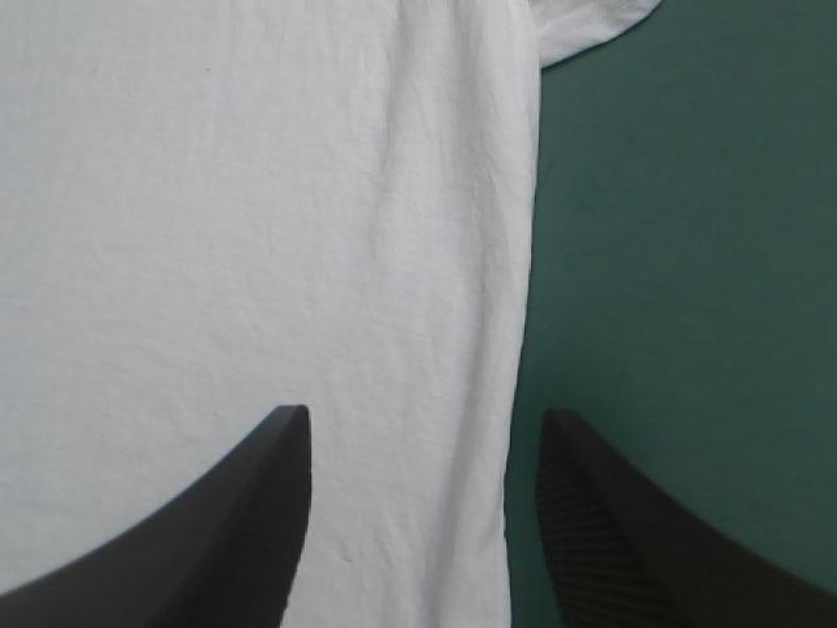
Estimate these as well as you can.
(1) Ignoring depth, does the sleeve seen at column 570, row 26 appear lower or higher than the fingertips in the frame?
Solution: In the frame, the sleeve seen at column 570, row 26 appears higher than the fingertips.
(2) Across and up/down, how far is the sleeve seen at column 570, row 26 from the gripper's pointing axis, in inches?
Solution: It's 3 inches to the right and 3 inches up in the gripper's frame.
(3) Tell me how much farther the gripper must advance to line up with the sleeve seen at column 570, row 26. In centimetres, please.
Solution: Estimated 23 centimetres.
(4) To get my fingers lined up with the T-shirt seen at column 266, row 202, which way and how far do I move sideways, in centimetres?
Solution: 8 centimetres to the left.
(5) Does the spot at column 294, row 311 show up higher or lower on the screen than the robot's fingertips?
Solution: In the picture, the spot at column 294, row 311 appears higher than the robot's fingertips.
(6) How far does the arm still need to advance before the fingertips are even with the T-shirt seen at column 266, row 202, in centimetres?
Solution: The T-shirt seen at column 266, row 202 is 21 centimetres ahead.
